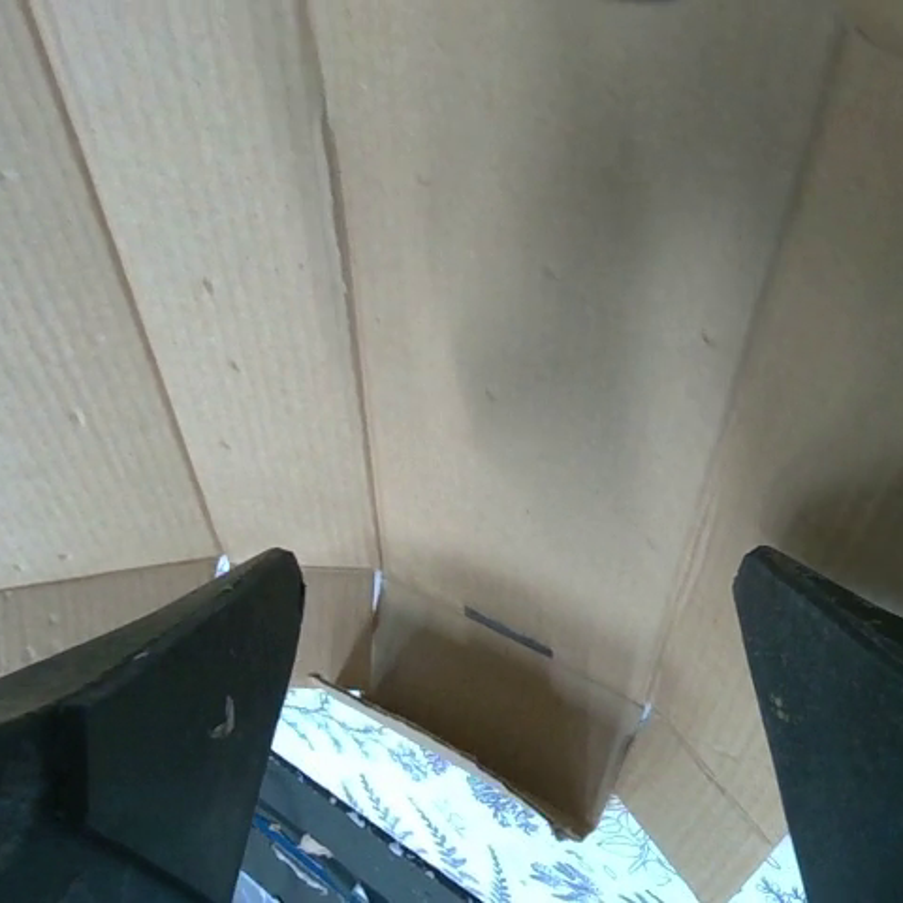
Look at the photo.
The remaining forward travel before the fingers are even with the box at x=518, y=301 is 4.7 cm.
